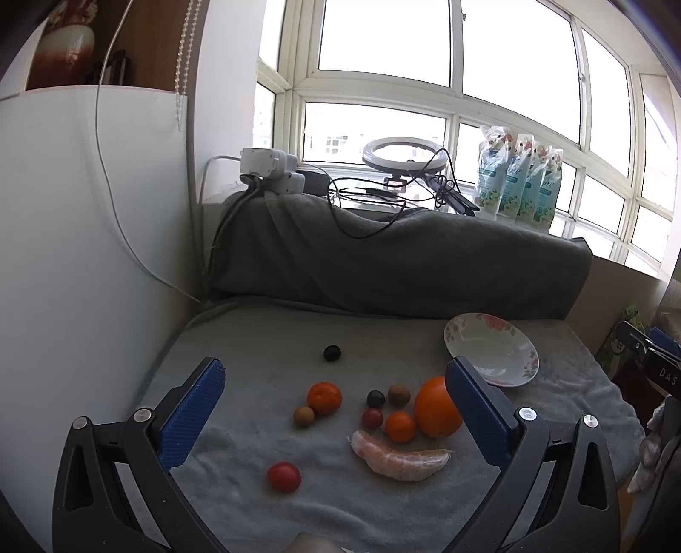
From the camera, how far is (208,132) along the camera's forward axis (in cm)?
39.1

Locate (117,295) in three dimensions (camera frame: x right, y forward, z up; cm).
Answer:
(-27.1, 24.1, -1.6)

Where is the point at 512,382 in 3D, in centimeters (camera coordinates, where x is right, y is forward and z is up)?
(25.8, 29.8, -14.5)

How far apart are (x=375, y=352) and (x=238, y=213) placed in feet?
1.02

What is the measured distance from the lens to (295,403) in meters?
0.30

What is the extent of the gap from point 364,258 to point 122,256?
351 mm

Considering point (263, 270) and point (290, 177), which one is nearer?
point (290, 177)

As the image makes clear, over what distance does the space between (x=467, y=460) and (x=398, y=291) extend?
0.960 feet

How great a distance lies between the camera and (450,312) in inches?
18.34

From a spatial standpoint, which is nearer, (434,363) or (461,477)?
(461,477)

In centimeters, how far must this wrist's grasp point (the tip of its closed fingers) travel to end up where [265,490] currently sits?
19.4

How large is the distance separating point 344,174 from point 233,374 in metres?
0.92

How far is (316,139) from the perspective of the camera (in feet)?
3.43

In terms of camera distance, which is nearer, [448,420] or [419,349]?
[448,420]

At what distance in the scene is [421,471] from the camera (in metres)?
0.20

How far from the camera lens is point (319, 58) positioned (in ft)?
2.72

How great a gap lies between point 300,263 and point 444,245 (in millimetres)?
238

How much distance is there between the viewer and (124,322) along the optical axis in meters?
0.26

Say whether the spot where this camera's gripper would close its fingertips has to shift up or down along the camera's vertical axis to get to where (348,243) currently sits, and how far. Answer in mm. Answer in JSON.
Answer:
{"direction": "up", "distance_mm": 95}

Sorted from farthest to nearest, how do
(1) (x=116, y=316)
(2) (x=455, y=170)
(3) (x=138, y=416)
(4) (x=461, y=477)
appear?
(2) (x=455, y=170), (1) (x=116, y=316), (4) (x=461, y=477), (3) (x=138, y=416)

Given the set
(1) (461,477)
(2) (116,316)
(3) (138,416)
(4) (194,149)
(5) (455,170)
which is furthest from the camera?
(5) (455,170)

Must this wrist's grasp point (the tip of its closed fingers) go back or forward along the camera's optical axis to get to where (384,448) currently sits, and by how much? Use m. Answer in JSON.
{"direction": "forward", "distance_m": 0.101}

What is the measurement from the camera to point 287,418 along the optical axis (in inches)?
10.90

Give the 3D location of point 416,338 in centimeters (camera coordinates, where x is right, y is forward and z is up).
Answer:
(13.7, 42.1, -9.4)

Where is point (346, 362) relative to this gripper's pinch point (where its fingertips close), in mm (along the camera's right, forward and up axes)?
(16, 239, -81)

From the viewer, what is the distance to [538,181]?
484 millimetres

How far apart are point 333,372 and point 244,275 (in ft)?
0.75
